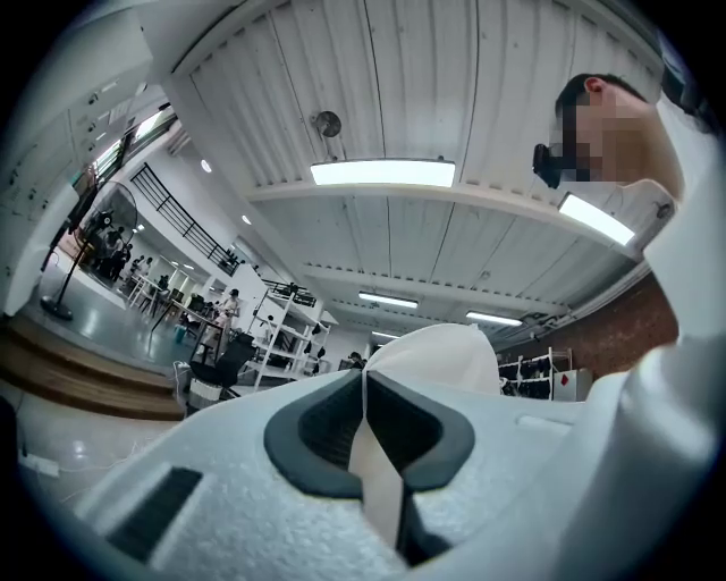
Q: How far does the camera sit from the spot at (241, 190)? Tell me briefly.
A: The depth of the spot at (241, 190) is 172cm.
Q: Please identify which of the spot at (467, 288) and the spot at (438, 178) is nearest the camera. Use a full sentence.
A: When the spot at (467, 288) and the spot at (438, 178) are compared by distance to the camera, the closer is the spot at (438, 178).
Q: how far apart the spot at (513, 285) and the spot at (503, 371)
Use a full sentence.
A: The actual distance between the spot at (513, 285) and the spot at (503, 371) is close to 262cm.
